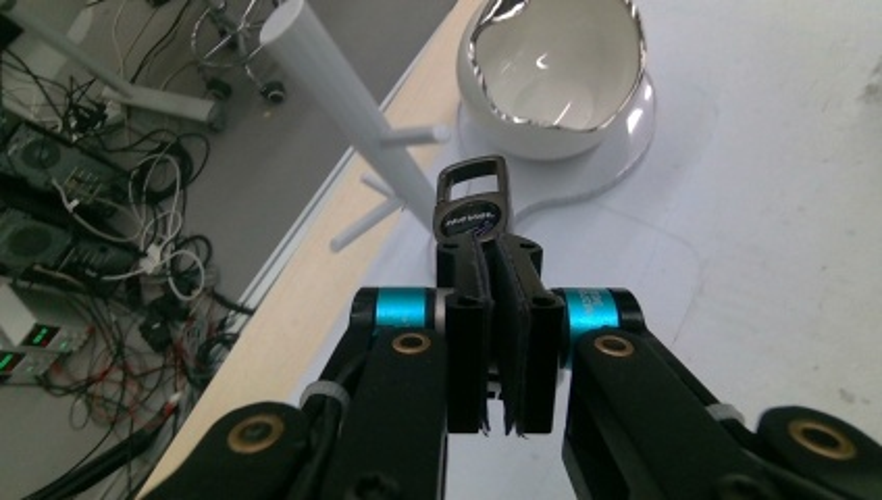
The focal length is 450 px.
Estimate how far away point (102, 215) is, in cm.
130.1
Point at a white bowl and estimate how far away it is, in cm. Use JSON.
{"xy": [552, 53], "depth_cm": 37.2}
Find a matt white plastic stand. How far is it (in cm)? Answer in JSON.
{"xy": [298, 44], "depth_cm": 14.4}
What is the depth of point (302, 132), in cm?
129.1
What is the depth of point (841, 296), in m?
0.300
